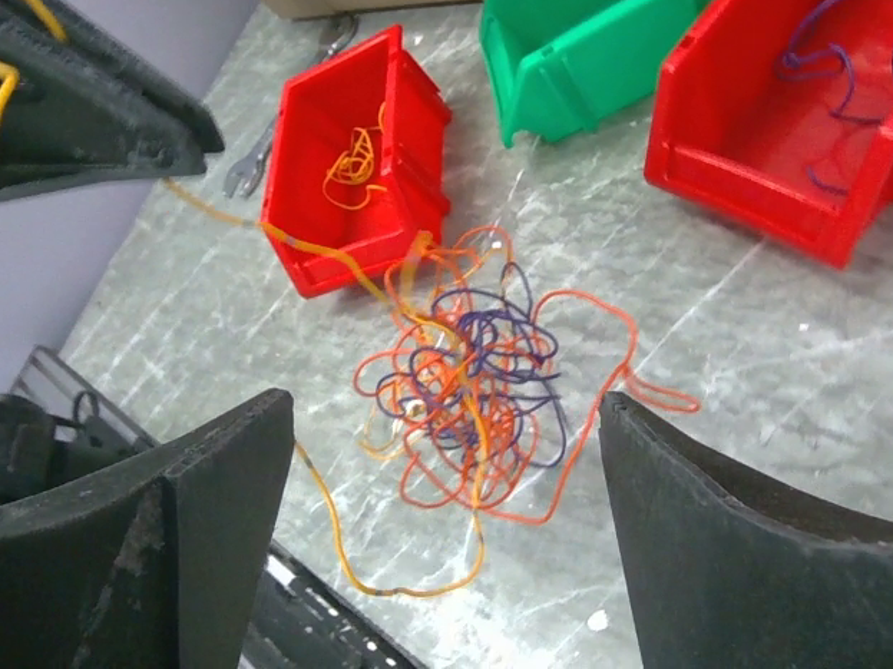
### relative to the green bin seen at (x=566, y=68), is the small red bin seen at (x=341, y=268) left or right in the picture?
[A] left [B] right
[A]

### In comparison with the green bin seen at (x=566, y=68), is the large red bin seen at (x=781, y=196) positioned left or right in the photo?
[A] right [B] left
[A]

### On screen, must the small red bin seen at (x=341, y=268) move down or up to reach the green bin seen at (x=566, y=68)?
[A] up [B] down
[A]

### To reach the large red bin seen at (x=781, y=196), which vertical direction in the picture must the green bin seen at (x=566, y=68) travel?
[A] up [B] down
[B]

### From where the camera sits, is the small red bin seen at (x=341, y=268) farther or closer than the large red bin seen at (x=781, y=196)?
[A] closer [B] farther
[B]

